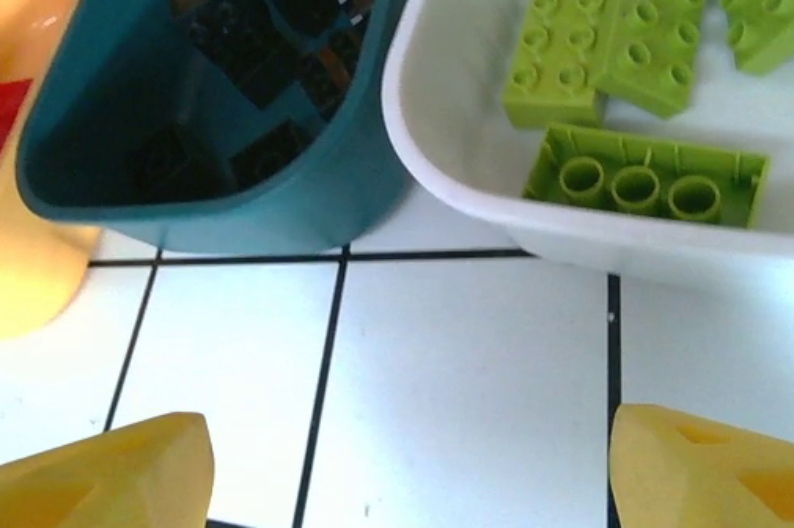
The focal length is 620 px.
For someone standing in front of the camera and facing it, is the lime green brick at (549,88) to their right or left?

left

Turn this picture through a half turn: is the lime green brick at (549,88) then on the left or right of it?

left

